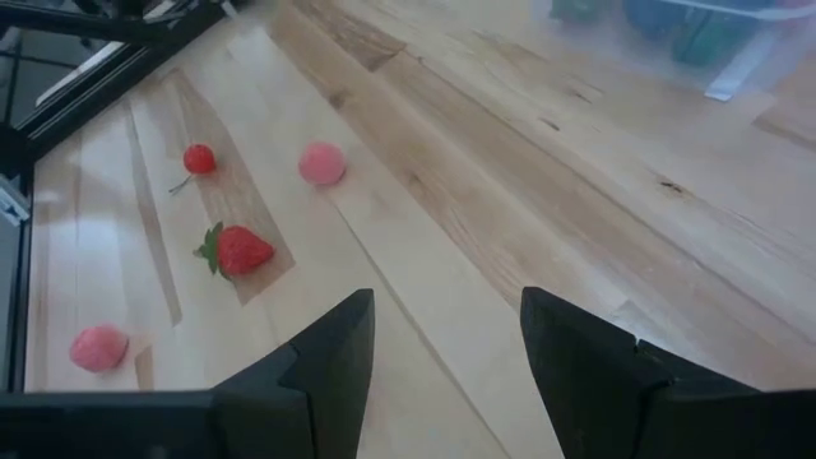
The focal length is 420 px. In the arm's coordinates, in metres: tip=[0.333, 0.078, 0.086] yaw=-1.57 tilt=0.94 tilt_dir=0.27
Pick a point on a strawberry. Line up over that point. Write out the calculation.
Strawberry: at (236, 250)
Spot straight below the gripper: (510, 378)
Error right in the image ≈ -0.164 m
Error up in the image ≈ 0.086 m
Image right, in the arm's axes = (cos(yaw), sin(yaw)) = (cos(-1.57), sin(-1.57)) = (0.001, -1.000)
Image up, in the arm's axes = (-sin(yaw), cos(yaw)) = (1.000, 0.001)
Move = error right × image right + error up × image up = -0.164 × (0.001, -1.000) + 0.086 × (1.000, 0.001) = (0.086, 0.164) m
Target = tip + move = (0.333, 0.078) + (0.086, 0.164) = (0.419, 0.242) m
Distance to move = √(0.086² + 0.164²) = 0.185 m
Lined up before the move (within 0.02 m)? 0.185 ≥ 0.02, so no
